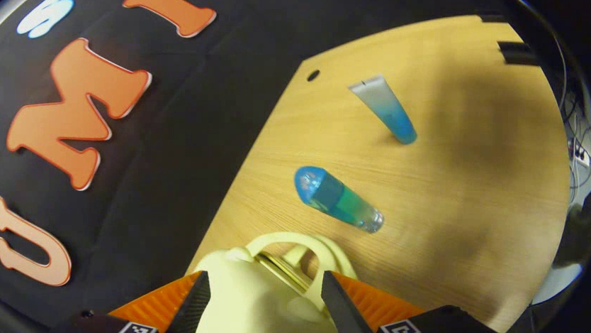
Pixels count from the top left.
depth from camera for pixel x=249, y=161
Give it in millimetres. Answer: 708
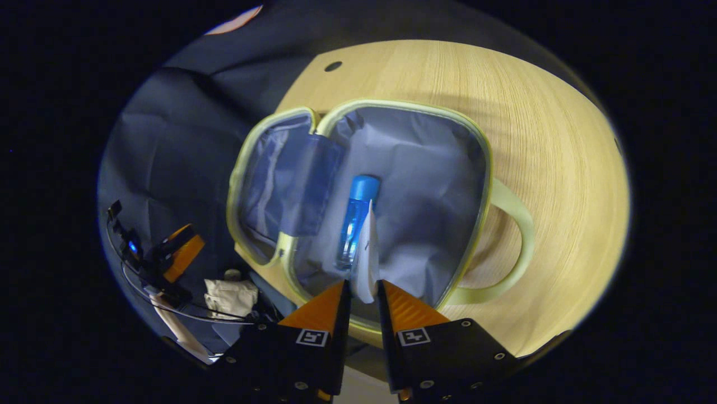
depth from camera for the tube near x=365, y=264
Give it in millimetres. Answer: 117
